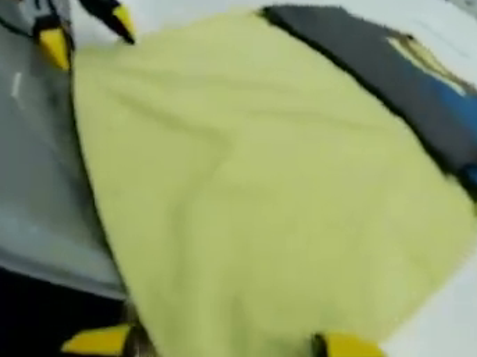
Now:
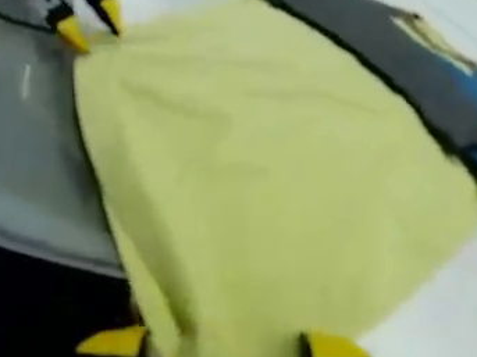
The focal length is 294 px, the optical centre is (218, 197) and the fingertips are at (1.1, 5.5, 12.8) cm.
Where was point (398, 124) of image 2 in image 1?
[397, 144]
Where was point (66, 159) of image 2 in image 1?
[62, 173]
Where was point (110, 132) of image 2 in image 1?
[111, 147]
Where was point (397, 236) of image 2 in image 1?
[400, 254]
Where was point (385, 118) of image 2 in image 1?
[384, 138]
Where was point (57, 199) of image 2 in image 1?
[53, 213]
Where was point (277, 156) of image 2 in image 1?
[281, 174]
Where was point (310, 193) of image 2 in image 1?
[316, 212]
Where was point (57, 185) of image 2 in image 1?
[53, 199]
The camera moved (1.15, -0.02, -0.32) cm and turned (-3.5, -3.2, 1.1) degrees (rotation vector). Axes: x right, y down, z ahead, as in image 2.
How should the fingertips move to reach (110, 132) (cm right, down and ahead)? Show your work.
Match in image 1: (111, 147)
Lens distortion: small
Without the rotation = (111, 147) rotated by (3.5, 3.2, -1.1) degrees = (127, 131)
Shift in x = 127 - 110 = 17 px
Pixels from centre = 127 - 218 = -91 px
Depth = (focal length * move right - pixels from centre * move ahead) / shift = (294 * 1.15 - (-91) * (-0.32)) / 17 = (338.1 - 29.12) / 17 = 308.98 / 17 = 18.2 cm
Right of the camera ≈ -7.1 cm
Down from the camera ≈ -4.3 cm
Offset = (right, down, depth) - fingertips = (-7.1, -4.3, 18.2) - (1.1, 5.5, 12.8) = (-8.2, -9.8, 5.4) cm
Between the fingers? no
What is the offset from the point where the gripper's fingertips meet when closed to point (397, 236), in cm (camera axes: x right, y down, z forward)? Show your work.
Match in image 1: (400, 254)
Lens distortion: too large to triangulate
Estimated depth ≈ 13.6 cm
Right of the camera ≈ 9.6 cm
Down from the camera ≈ 2.1 cm
Offset = (right, down, depth) - fingertips = (9.6, 2.1, 13.6) - (1.1, 5.5, 12.8) = (8.5, -3.4, 0.8) cm
Between the fingers? no
